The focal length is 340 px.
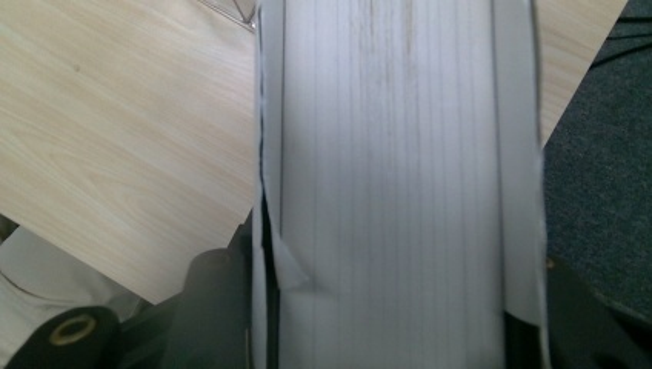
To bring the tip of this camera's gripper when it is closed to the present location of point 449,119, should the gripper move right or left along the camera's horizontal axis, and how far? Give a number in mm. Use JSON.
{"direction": "right", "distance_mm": 17}

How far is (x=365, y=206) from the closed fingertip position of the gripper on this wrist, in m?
0.04

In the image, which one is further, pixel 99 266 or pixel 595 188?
pixel 595 188

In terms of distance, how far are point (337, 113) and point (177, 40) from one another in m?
0.28

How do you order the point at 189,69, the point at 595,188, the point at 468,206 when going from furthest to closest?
the point at 595,188 > the point at 189,69 > the point at 468,206

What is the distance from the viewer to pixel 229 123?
0.962 feet

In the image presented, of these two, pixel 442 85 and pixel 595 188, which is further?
pixel 595 188

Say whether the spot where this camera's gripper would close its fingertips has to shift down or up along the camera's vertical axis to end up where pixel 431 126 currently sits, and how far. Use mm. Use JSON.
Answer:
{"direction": "up", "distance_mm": 19}

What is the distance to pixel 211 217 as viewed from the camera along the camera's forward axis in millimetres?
294

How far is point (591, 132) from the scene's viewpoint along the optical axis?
910 millimetres

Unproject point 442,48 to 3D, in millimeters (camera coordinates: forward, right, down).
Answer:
(70, 25, -29)

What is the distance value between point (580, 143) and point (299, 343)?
110.8 centimetres

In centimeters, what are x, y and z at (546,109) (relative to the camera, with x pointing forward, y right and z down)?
(27.7, 18.5, -6.2)

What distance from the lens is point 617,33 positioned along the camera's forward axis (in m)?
0.91

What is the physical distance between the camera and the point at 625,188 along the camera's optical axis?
90.4cm

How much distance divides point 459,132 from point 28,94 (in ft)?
1.27

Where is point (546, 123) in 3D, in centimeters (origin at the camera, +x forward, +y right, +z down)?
(27.7, 18.5, -5.0)

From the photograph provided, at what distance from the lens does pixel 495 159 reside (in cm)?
6.9

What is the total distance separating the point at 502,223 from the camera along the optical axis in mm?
69

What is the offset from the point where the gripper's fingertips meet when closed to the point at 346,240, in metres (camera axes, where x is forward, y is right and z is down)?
(-0.042, -0.004, 0.005)

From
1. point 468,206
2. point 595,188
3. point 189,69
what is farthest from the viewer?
point 595,188

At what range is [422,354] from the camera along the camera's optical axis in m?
0.07

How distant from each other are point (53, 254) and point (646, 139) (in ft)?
4.29

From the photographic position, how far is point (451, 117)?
70 mm

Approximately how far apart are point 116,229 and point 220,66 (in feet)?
0.57

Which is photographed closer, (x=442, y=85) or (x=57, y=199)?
(x=442, y=85)

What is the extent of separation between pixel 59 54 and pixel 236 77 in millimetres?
166
